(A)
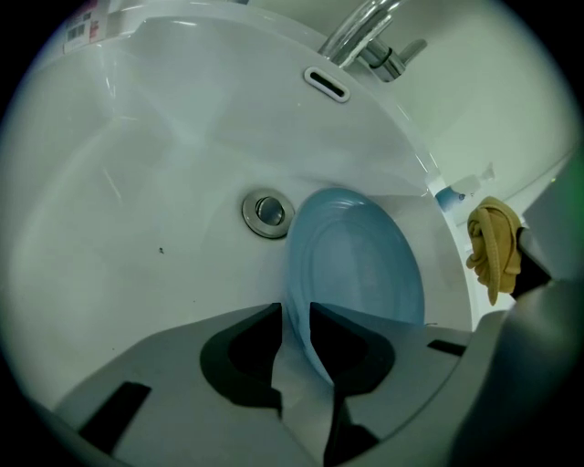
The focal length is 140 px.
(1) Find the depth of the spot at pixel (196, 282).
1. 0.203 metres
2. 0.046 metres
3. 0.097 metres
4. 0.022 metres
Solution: 3.
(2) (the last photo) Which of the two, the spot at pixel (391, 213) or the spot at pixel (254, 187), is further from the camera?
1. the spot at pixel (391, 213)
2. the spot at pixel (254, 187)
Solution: 1.
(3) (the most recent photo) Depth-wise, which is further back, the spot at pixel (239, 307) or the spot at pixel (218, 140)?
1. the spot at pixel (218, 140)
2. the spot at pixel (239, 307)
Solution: 1.
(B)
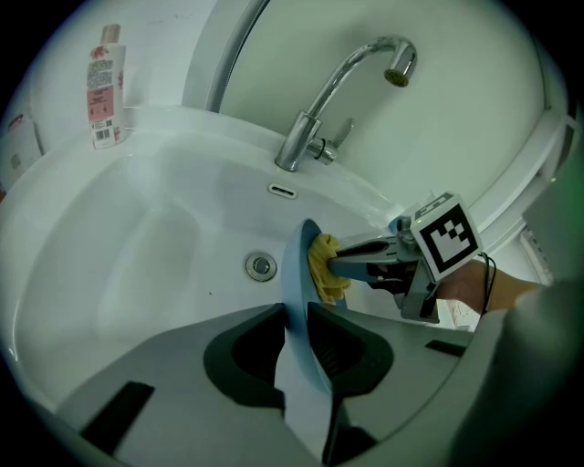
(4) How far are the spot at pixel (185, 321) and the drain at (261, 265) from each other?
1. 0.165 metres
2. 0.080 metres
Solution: 1.
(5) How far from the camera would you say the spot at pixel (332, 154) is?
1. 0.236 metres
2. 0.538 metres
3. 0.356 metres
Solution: 1.
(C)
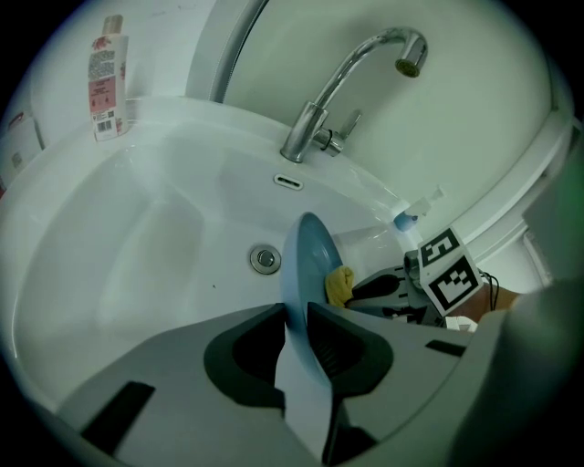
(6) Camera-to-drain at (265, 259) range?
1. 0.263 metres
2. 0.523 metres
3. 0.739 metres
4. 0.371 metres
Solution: 1.
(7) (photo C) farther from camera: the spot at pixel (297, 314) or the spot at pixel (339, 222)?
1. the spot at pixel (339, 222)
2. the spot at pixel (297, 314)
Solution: 1.
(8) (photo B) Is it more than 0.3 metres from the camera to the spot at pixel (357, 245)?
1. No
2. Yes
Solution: 1.
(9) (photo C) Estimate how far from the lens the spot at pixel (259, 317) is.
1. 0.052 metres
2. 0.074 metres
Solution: 2.
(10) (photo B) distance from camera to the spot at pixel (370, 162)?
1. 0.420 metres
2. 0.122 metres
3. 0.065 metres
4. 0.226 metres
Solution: 1.
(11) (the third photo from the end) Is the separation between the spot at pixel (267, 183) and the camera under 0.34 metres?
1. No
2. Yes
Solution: 2.
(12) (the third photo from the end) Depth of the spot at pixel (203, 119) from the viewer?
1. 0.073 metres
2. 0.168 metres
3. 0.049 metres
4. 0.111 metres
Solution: 4.
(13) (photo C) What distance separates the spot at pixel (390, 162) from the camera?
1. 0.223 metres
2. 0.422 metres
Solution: 2.
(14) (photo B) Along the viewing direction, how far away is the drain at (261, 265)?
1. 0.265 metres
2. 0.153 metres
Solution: 1.
